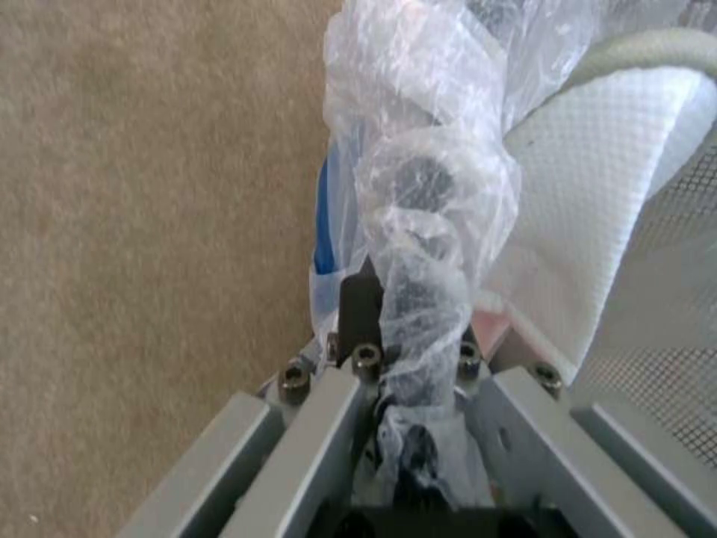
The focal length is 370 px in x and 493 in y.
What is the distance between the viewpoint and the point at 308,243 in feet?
1.221

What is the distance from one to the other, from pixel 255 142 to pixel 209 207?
6.9 cm

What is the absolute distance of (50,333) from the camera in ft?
1.007

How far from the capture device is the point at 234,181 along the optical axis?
362 millimetres

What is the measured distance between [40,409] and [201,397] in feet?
0.411

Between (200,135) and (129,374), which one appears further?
(200,135)

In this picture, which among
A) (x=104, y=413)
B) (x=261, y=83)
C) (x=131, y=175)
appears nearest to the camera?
(x=104, y=413)

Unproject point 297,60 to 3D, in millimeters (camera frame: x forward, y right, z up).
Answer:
(396, -65, 173)

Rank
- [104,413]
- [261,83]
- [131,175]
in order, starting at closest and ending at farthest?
[104,413] < [131,175] < [261,83]

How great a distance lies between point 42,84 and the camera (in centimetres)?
32.9

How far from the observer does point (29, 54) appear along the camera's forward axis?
33.0cm

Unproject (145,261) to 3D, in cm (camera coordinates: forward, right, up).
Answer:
(33.2, -19.5, 0.7)

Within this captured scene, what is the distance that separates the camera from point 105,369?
0.314m

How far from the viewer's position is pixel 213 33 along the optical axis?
376mm

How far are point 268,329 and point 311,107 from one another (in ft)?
0.600

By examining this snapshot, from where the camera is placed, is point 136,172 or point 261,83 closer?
point 136,172

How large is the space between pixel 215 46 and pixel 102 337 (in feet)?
0.783

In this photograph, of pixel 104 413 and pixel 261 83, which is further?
pixel 261 83

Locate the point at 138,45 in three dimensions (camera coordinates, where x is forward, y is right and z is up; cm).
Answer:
(35.5, -21.6, 16.7)

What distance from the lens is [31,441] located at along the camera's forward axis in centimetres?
29.5

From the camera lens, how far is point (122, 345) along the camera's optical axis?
31.9 centimetres

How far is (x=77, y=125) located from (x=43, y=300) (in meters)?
0.122

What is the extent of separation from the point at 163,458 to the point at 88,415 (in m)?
0.067
